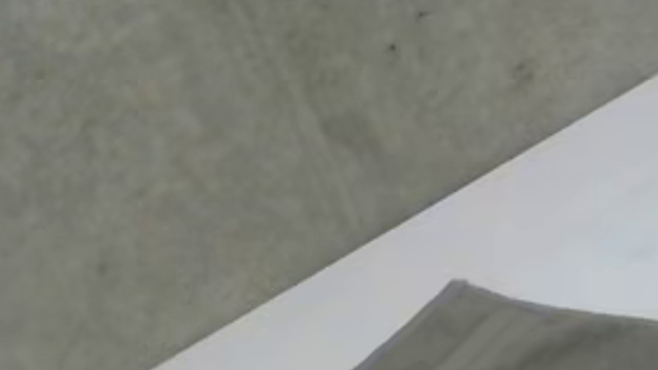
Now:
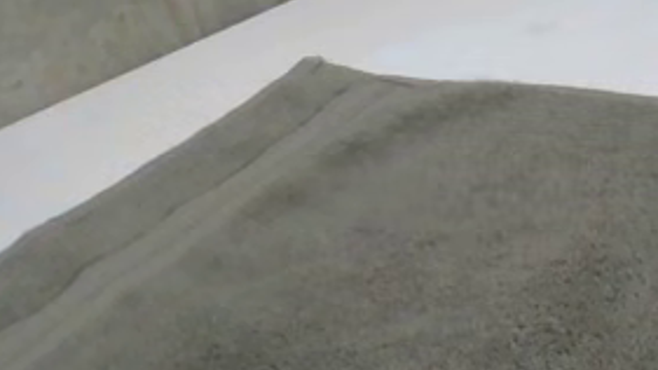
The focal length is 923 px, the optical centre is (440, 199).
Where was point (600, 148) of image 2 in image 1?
out of view
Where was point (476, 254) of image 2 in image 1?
out of view
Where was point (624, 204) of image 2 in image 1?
out of view
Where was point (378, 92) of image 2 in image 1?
[512, 317]
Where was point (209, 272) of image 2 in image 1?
out of view
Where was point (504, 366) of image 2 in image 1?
out of view
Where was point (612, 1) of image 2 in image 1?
out of view
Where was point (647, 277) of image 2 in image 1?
out of view
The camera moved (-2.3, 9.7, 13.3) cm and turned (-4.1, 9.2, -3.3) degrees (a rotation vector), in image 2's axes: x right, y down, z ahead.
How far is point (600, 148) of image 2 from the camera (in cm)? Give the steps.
In image 1: out of view, so can't triangulate
Depth by eye ≈ 40.4 cm
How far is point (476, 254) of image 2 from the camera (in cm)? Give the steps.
In image 1: out of view, so can't triangulate
Depth by eye ≈ 35.8 cm
